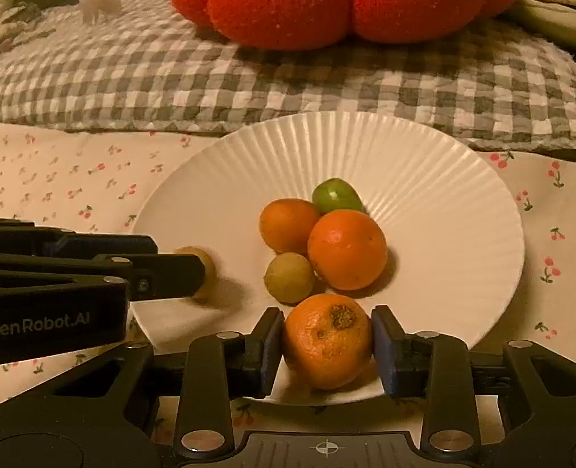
depth of the point at (208, 251)
Report lengths in millimeters. Answer: 248 mm
Need to know the nearer one: the point at (478, 297) or the point at (145, 23). Answer: the point at (478, 297)
Depth to the point at (503, 131), please. Report lengths in millimeters. Answer: 279 mm
Where along the depth axis is the point at (531, 9), counting from the camera in millimeters? Answer: 373 mm
Give me the direct distance from the point at (558, 195) to the point at (420, 153). Report lengths in millimeters. Answer: 104 mm
